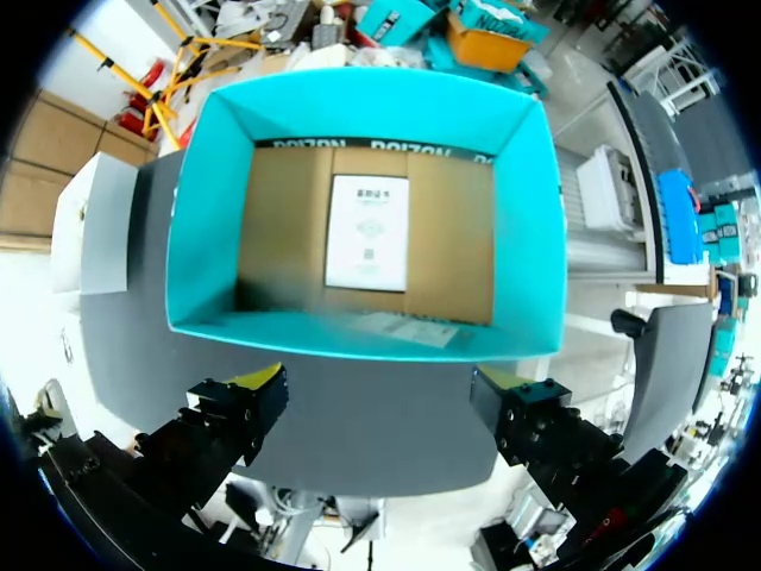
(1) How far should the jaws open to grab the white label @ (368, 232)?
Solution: 11 cm
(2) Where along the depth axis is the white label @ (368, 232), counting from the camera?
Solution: 34 cm
